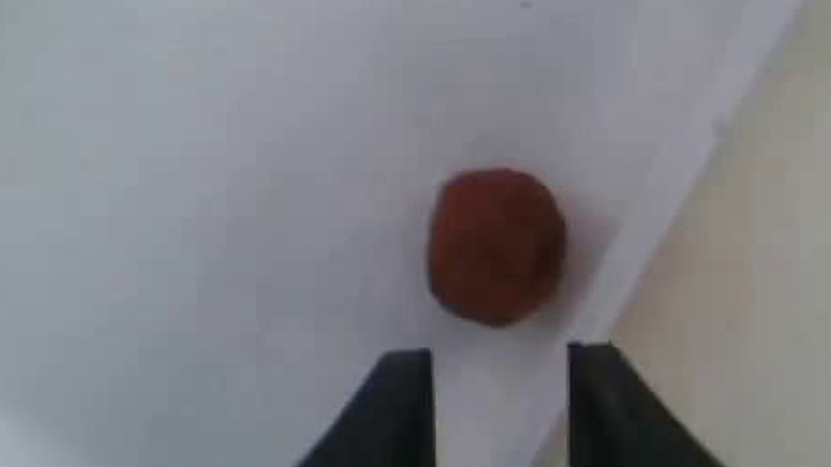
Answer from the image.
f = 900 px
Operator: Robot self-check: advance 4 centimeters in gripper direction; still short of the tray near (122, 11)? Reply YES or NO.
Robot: YES
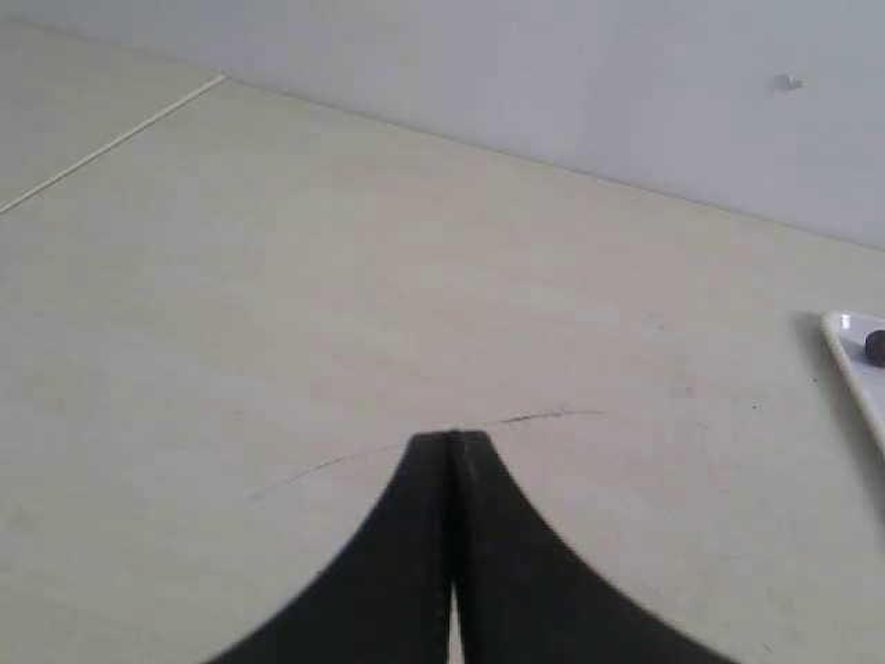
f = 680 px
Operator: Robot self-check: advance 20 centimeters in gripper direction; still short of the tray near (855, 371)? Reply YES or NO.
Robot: YES
